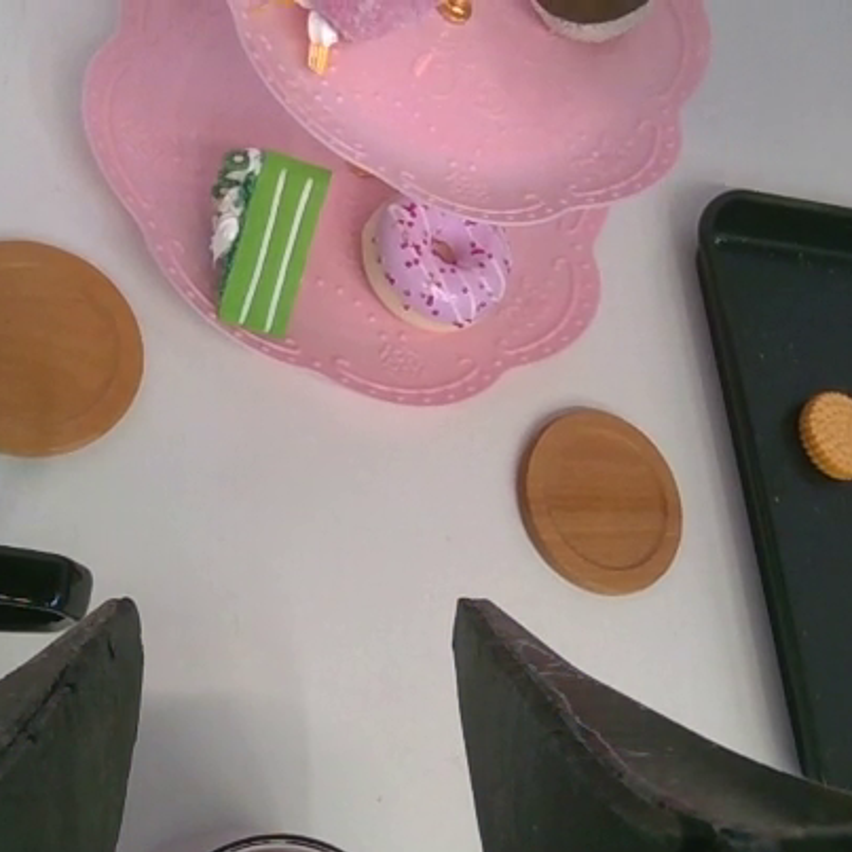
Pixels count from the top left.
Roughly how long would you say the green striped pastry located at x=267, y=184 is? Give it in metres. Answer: 0.069 m
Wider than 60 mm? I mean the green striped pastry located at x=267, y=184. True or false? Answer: false
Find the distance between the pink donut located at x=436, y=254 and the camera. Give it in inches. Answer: 15.9 in
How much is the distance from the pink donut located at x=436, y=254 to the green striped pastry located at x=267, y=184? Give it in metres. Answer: 0.085 m
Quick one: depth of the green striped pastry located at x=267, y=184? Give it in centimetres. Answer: 36.2 cm
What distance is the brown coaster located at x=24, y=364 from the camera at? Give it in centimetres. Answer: 35.3 cm
